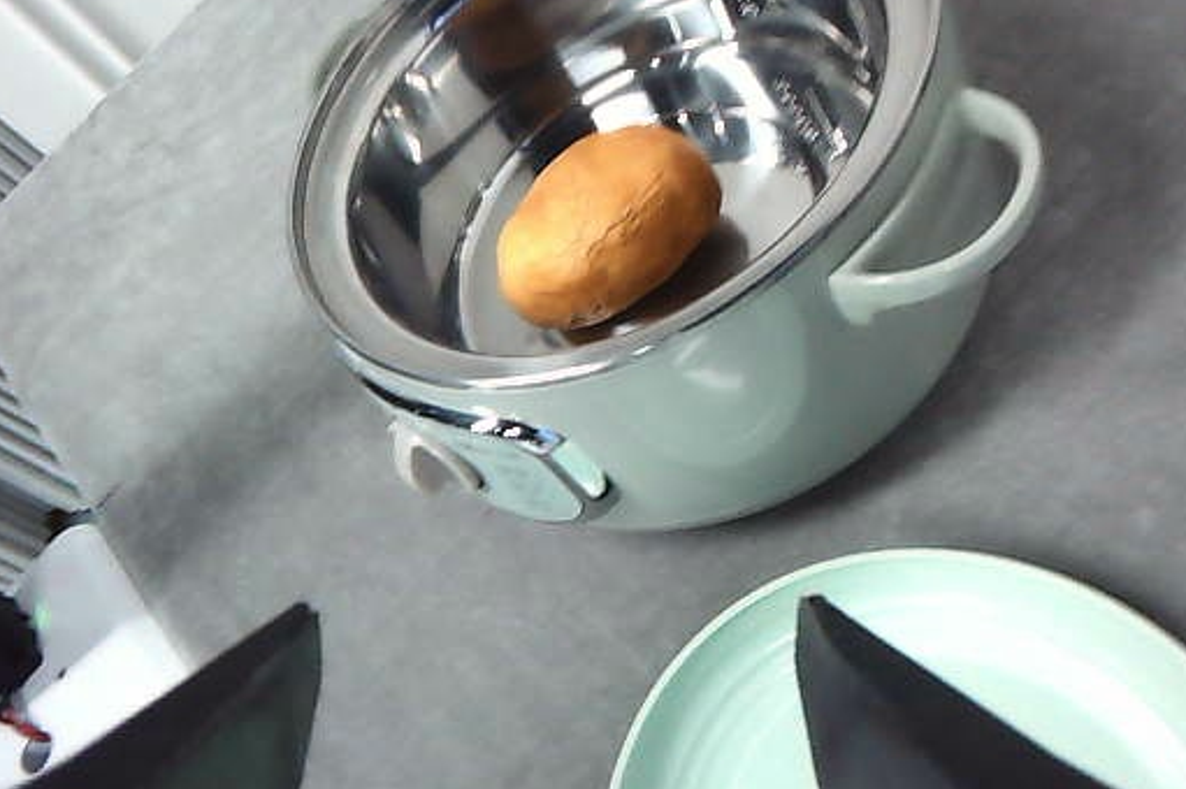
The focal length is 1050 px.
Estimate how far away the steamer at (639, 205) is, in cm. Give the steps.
Actual span ≈ 21.6 cm
Opposite edges: (347, 364), (953, 36)
Span in pixels = √((953 - 347)² + (364 - 36)²) = 689 px
Distance = focal length · actual span / span in pixels = 1050 · 21.6 / 689 = 32.9 cm
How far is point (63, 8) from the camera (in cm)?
133.9
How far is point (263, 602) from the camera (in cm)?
49.1
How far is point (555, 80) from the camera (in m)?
0.470
